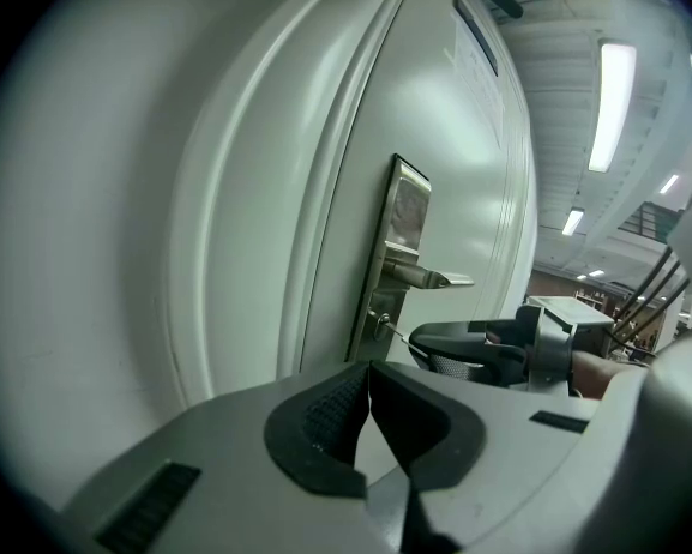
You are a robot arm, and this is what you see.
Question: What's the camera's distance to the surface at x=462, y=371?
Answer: 14.2 cm

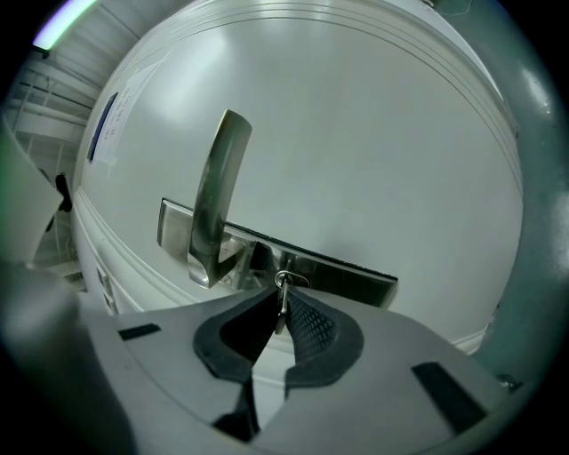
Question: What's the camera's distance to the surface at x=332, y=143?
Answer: 12.4 cm

